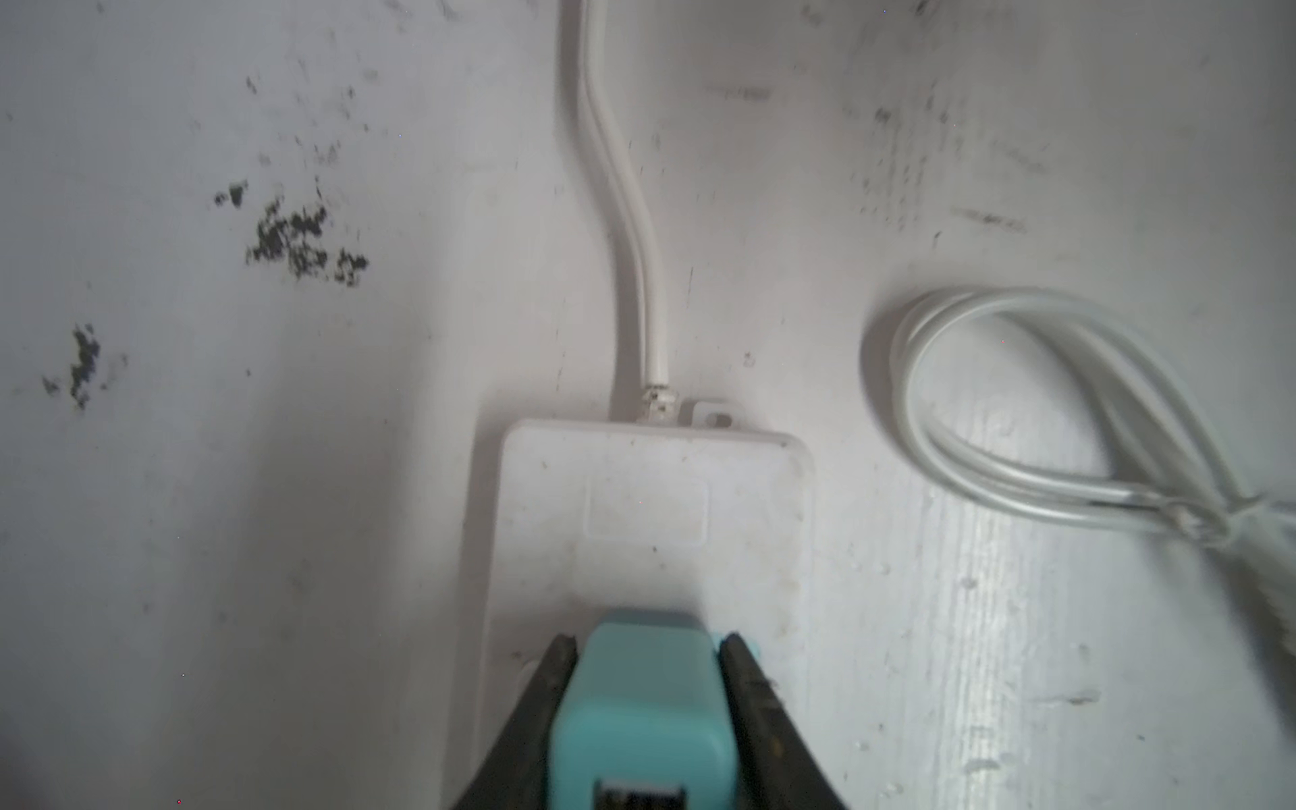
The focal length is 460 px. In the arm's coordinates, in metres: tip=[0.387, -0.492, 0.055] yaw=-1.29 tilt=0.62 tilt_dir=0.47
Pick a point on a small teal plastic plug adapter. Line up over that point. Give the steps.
Small teal plastic plug adapter: pixel (646, 708)
Spot straight below the gripper: (641, 658)
Offset right in the picture: about 0.005 m
Offset up in the picture: about 0.005 m (measured parallel to the ground, though from here the point appears below the landing spot)
Picture right, in the arm's axes = (cos(yaw), sin(yaw)) = (cos(-1.29), sin(-1.29)) = (0.277, -0.961)
Picture up, in the arm's axes = (-sin(yaw), cos(yaw)) = (0.961, 0.277)
Move = offset right * picture right + offset up * picture up = 0.005 * (0.277, -0.961) + 0.005 * (0.961, 0.277) = (0.006, -0.003) m
New position = tip + move = (0.387, -0.492) + (0.006, -0.003) = (0.393, -0.495) m
Length of the move = sqrt(0.006^2 + (-0.003)^2) = 0.007 m
Lined up to begin with (within 0.02 m)? 0.007 < 0.02, so yes
